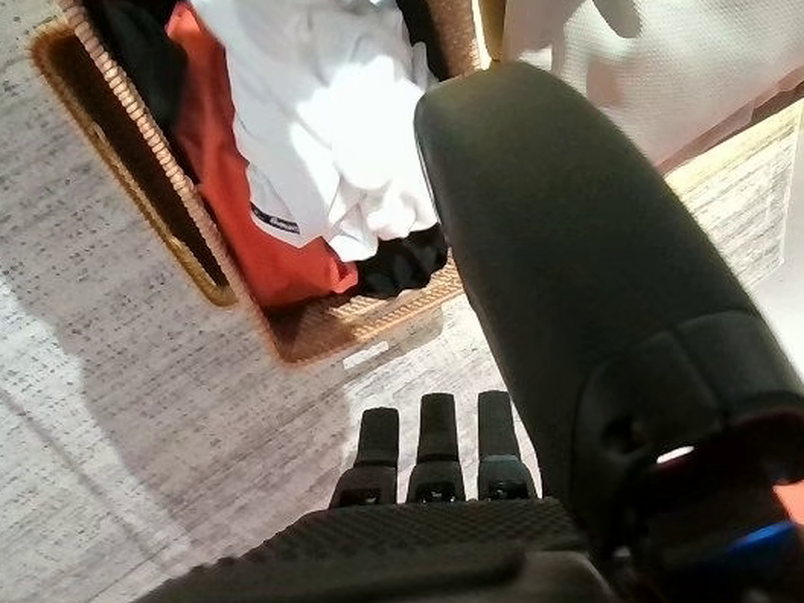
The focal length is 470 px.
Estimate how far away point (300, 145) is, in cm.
43.5
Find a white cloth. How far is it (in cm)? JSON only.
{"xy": [331, 79], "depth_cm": 42.6}
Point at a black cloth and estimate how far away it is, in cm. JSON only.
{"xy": [402, 265], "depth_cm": 59.2}
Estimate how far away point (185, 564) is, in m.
0.966
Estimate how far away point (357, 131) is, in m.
0.449
